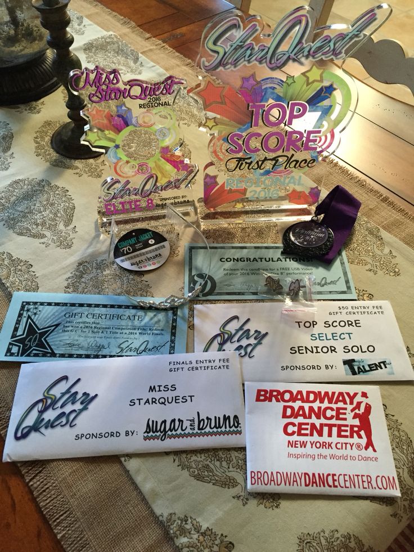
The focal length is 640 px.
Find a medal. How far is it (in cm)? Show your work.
Location: (308, 238)
Edges: (283, 239), (333, 237)
Apparent span = √((333 - 283)² + (239 - 237)²) = 50 px
Physical span ≈ 6.2 cm
Depth = focal length × physical span / apparent span = 640 × 6.2 / 50 = 79.4 cm
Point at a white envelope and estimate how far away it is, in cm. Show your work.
Location: (126, 406)
Edges: (11, 416), (242, 396)
Apparent span = √((242 - 11)² + (416 - 396)²) = 232 px
Physical span ≈ 24.1 cm
Depth = focal length × physical span / apparent span = 640 × 24.1 / 232 = 66.5 cm
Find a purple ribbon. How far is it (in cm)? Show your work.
Location: (338, 218)
Edges: (331, 261), (342, 187)
Apparent span = √((342 - 331)² + (261 - 187)²) = 75 px
Physical span ≈ 9.6 cm
Depth = focal length × physical span / apparent span = 640 × 9.6 / 75 = 81.9 cm
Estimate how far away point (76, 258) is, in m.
0.785
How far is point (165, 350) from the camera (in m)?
0.705
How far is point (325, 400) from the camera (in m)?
0.667
